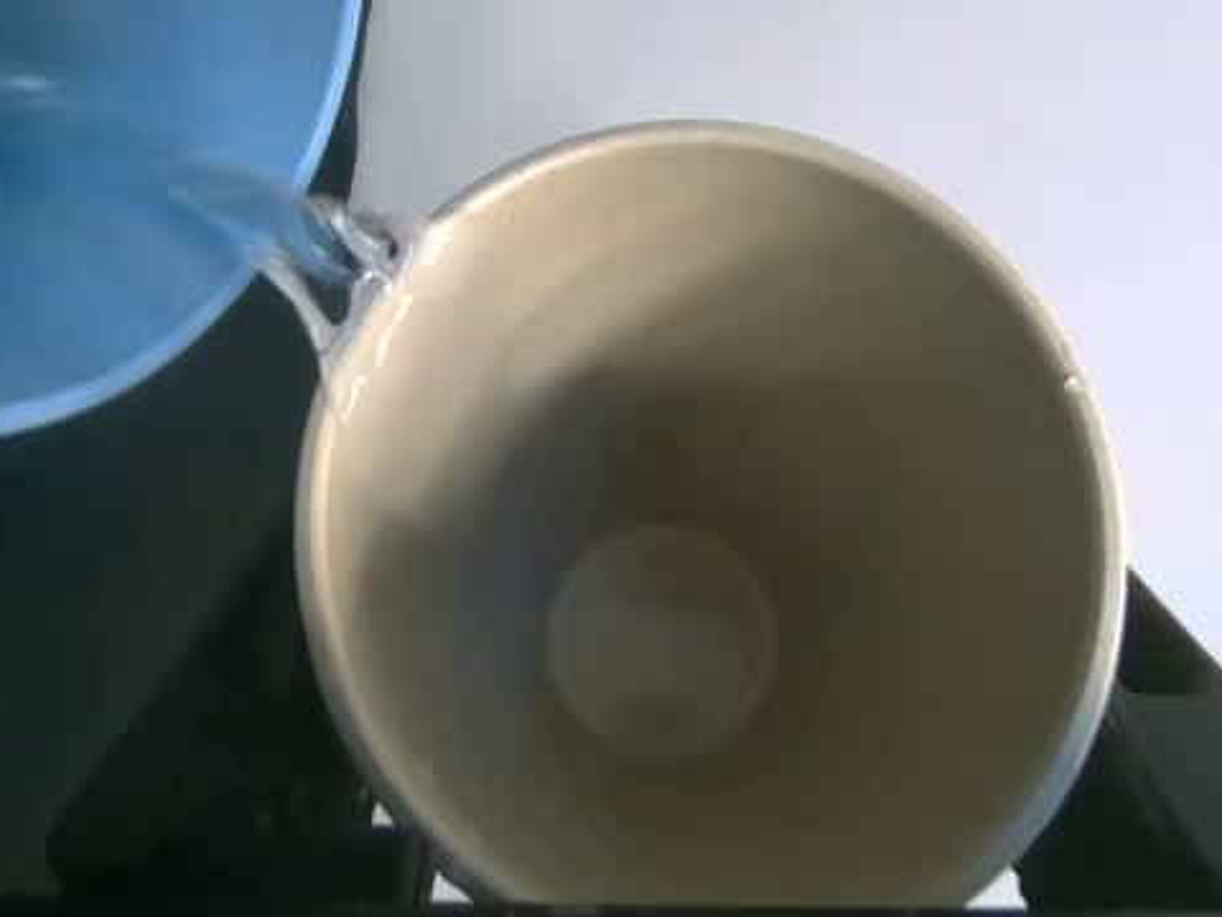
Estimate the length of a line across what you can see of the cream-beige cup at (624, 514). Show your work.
Physical size: about 7.3 cm
Edge pixels: (299, 514), (1118, 514)
Size in pixels = 1118 - 299 = 819 px
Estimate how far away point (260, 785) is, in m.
0.069
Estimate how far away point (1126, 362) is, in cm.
32.2
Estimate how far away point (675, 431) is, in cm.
12.8
